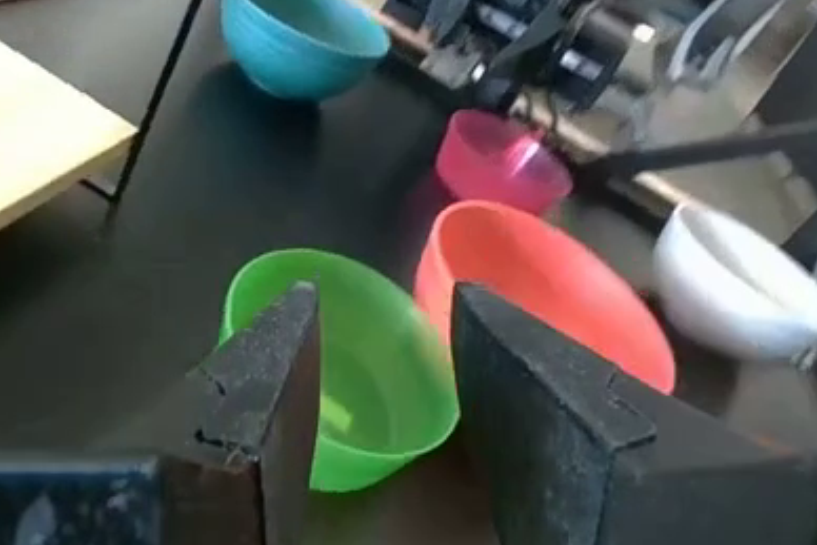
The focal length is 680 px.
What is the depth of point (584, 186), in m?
0.741
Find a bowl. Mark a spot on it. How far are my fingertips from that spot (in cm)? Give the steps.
Where the fingertips would meet: at (389, 311), depth ≈ 11.0 cm
Bowl: at (308, 45), depth ≈ 52.1 cm
Forward = object depth - fingertip depth = 52.1 - 11.0 = 41.1 cm
Right of the fingertips ≈ -2.3 cm
Down from the fingertips ≈ -13.1 cm
Straight-line distance = √(forward² + right² + down²) = √(41.1² + (-2.3)² + (-13.1)²) = 43.2 cm
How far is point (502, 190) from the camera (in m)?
0.560
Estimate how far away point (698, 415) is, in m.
0.064
